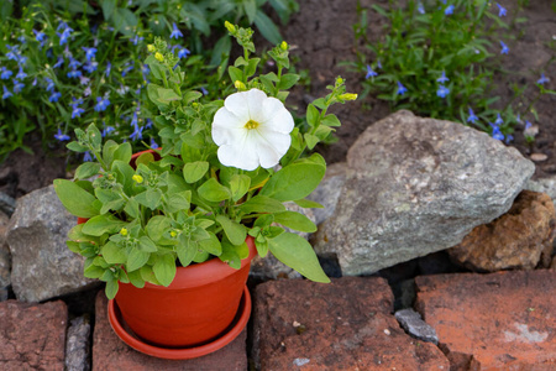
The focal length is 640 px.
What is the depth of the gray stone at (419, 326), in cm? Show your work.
Edge pixels: (401, 309), (435, 344)
Physical size ≈ 19.5 cm
Size in the image = √((435 − 401)² + (344 − 309)²) = 49 px
Depth = focal length × physical size / size in the image = 640 × 19.5 / 49 = 254.7 cm
